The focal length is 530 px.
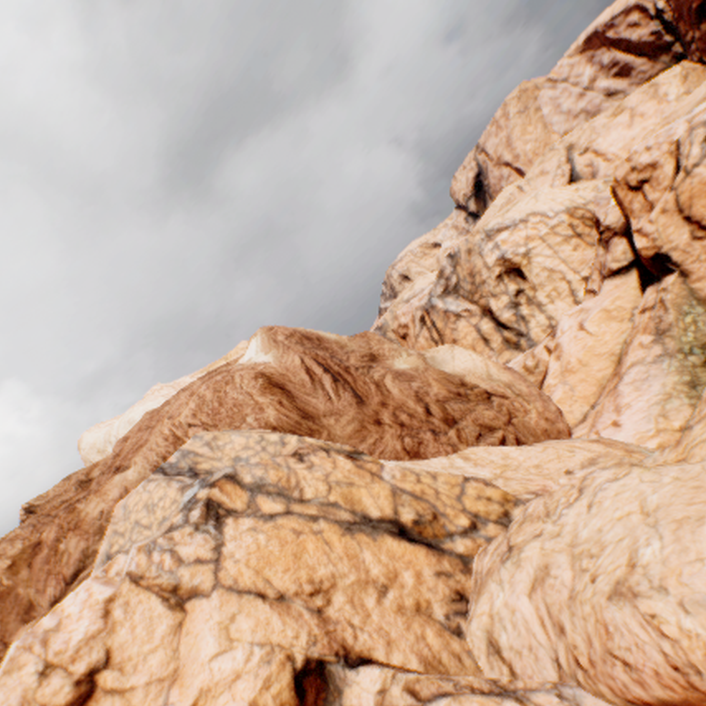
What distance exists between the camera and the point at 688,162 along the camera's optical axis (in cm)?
2298

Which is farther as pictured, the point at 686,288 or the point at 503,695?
the point at 686,288

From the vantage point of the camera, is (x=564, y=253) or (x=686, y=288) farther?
(x=564, y=253)

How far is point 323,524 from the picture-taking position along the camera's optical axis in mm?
9446

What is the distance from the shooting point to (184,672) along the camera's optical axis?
22.6 ft

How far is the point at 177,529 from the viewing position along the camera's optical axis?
9070mm

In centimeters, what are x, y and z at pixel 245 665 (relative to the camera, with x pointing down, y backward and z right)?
(421, -673, -145)

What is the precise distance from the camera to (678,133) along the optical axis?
24674 millimetres

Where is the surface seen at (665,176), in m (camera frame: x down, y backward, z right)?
(-7.66, -24.76, 13.71)

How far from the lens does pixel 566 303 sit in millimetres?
39269

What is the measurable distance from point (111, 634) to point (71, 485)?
13045 millimetres

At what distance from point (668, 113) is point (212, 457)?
179 feet

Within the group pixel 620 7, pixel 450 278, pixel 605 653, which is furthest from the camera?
pixel 620 7

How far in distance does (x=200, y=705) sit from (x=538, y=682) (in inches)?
170

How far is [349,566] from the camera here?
349 inches

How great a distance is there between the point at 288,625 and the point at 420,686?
6.69ft

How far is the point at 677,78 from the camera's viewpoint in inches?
1989

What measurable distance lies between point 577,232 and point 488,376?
2138 centimetres

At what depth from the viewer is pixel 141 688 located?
6.79 m

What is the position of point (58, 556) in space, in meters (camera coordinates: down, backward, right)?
(5.48, -13.42, -7.91)

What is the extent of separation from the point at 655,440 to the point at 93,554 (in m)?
19.5

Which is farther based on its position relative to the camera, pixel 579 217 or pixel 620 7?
pixel 620 7

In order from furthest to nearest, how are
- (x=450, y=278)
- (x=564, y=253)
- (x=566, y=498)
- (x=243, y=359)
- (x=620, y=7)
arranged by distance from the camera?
(x=620, y=7), (x=450, y=278), (x=564, y=253), (x=243, y=359), (x=566, y=498)
